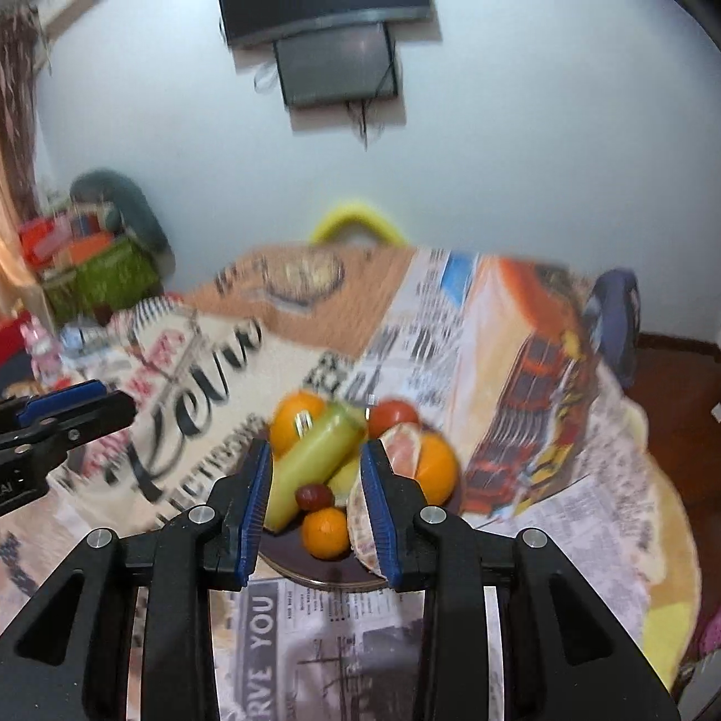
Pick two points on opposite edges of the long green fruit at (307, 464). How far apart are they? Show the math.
Real size ≈ 3.5 cm
Endpoints: (291, 448), (326, 481)
Apparent size = sqrt((326 - 291)^2 + (481 - 448)^2) = 48 px
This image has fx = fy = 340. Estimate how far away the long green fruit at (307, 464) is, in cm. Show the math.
Depth = focal length * real size / apparent size = 340 * 3.5 / 48 = 24.8 cm
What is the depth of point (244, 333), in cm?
43.8
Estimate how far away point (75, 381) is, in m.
0.384
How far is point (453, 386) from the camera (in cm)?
33.7
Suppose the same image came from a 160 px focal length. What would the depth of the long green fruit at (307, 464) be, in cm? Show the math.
Depth = focal length * real size / apparent size = 160 * 3.5 / 48 = 11.7 cm
